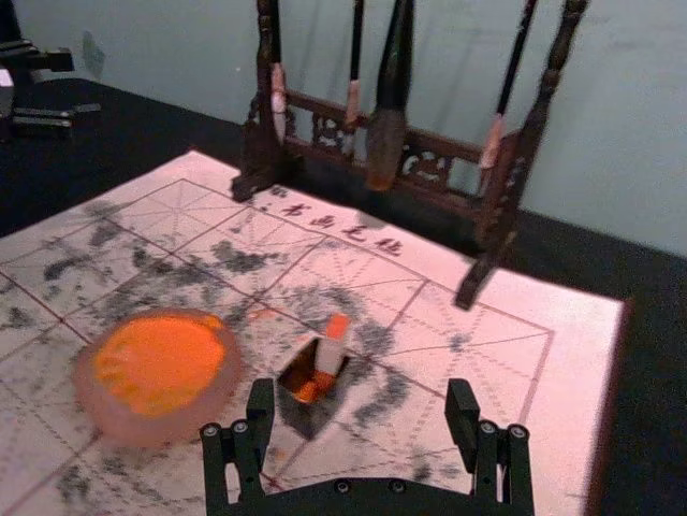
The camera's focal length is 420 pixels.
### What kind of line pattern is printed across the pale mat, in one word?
Grid

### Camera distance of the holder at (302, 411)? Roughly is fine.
~226 millimetres

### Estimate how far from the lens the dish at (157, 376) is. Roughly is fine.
~249 millimetres

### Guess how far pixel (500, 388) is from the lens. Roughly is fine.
~270 millimetres

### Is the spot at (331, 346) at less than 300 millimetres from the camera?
yes

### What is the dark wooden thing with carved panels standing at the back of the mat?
It's a rack for hanging calligraphy brushes.

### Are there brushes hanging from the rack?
Yes, several are.

